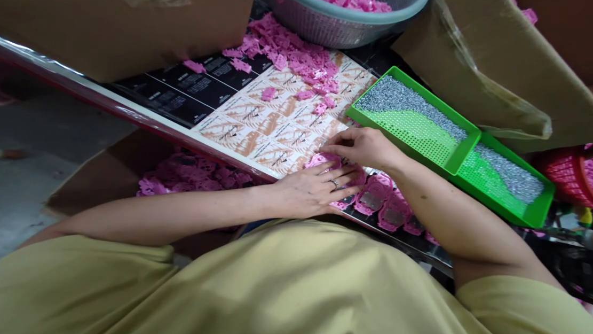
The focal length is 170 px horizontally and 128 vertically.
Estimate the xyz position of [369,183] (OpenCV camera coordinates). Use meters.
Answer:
(0.126, 0.037, 0.274)

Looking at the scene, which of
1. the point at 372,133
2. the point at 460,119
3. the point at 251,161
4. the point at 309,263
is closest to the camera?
the point at 309,263

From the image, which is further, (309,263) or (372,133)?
(372,133)

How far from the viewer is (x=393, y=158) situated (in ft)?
0.64

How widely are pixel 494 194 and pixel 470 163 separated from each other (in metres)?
0.10

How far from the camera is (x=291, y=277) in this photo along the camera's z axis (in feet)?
0.53

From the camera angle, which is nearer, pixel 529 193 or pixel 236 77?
pixel 236 77

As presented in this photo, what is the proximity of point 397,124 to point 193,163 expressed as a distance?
65.2 cm

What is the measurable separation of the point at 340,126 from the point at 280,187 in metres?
0.17

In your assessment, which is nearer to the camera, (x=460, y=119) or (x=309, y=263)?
(x=309, y=263)

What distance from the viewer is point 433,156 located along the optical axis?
0.29m

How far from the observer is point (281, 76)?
0.28 meters

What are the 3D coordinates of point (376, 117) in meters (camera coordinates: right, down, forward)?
(0.146, -0.118, 0.287)

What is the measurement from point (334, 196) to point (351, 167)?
7.0 cm

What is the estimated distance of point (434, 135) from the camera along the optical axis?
0.30 m

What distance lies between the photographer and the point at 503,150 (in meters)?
0.30

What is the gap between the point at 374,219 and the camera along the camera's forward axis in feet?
0.90

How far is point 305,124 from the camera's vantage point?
27.8 centimetres

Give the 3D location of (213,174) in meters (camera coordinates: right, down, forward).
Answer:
(-0.291, 0.036, 0.656)

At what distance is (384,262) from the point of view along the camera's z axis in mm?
187

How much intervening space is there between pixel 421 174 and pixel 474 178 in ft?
0.82

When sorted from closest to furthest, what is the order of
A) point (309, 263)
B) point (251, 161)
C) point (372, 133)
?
point (309, 263), point (372, 133), point (251, 161)

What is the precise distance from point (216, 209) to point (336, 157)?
0.612 feet
